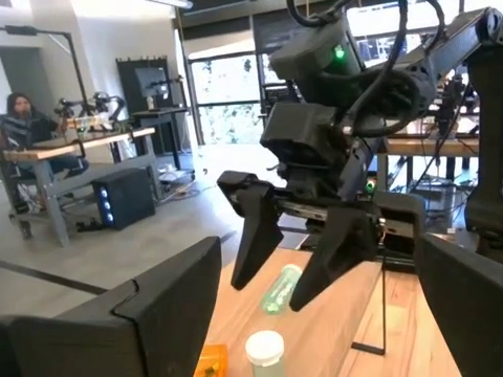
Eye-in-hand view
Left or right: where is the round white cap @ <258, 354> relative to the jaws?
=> left
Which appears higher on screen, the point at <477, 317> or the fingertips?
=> the fingertips
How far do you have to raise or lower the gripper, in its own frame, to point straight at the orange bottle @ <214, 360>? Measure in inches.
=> down 7.4 in
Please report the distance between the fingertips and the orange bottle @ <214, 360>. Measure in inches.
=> approx. 9.5 in
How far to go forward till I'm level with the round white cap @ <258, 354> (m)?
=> approx. 0.118 m
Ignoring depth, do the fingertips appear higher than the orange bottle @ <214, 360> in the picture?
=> yes
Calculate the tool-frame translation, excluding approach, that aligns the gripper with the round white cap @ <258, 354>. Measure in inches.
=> left 1.3 in and down 6.5 in
